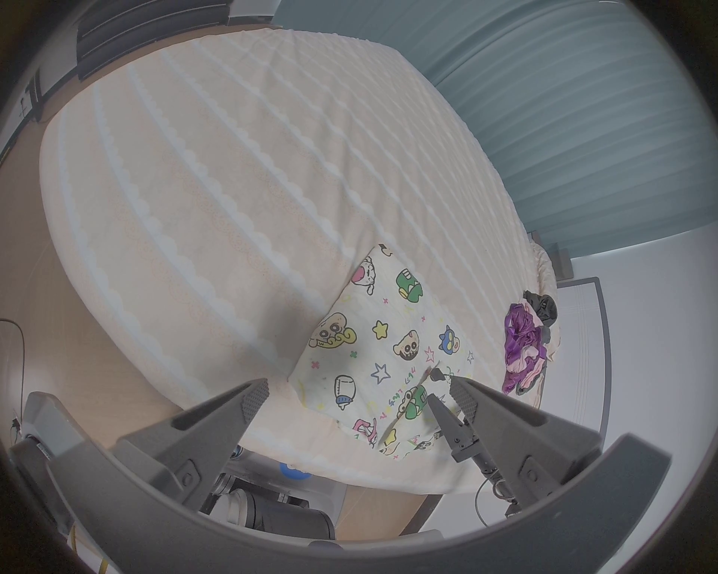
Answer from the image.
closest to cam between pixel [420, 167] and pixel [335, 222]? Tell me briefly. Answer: Going with pixel [335, 222].
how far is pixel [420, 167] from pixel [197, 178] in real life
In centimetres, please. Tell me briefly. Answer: I get 42.9 cm.
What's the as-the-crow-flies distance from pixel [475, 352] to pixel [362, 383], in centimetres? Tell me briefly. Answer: I'd say 33.7 cm.
